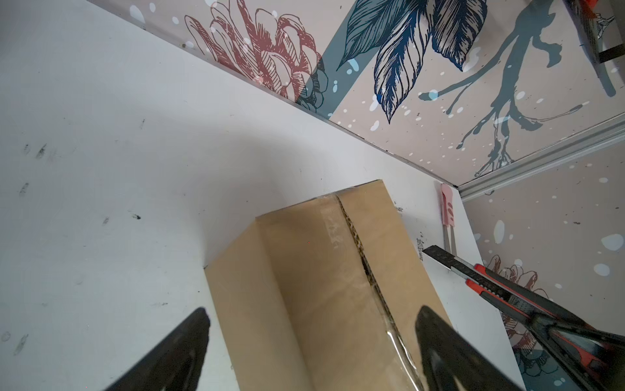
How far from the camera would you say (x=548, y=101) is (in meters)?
0.483

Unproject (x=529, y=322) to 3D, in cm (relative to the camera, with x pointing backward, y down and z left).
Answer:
(-23.6, 13.3, -23.5)

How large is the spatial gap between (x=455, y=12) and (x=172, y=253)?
1.698 feet

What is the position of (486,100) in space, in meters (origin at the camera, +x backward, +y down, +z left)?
(-0.487, -0.187, -0.389)

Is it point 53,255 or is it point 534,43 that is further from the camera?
point 534,43

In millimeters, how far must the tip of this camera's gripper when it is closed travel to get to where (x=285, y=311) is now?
26

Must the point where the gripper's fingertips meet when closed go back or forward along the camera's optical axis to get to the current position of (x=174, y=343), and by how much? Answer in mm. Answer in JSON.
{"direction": "back", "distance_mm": 21}

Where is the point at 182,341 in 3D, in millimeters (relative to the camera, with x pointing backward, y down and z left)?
(-76, 49, 44)

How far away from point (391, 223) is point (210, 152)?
248mm

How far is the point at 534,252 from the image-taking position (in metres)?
0.583

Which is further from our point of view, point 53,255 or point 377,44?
point 377,44

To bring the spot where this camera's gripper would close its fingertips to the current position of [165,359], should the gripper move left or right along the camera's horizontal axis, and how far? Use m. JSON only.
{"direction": "left", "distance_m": 0.044}

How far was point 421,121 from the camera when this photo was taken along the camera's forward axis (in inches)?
21.12

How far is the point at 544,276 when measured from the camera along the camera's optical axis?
1.828 ft

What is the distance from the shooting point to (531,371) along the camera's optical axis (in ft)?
1.769

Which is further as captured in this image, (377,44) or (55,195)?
(377,44)

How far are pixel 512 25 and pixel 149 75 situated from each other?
0.573 metres

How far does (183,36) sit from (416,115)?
0.499 m

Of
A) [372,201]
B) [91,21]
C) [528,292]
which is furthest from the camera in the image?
[91,21]

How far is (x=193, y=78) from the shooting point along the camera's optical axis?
13.16 inches

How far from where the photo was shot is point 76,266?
7.57 inches

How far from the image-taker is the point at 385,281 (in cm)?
15.6

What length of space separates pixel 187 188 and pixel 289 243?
0.649 feet

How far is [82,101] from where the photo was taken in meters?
0.244

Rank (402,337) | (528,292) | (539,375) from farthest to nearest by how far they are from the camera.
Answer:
(539,375), (528,292), (402,337)

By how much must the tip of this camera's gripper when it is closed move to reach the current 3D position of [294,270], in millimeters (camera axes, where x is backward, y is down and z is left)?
(-31, -9, 9)

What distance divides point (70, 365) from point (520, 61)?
28.60 inches
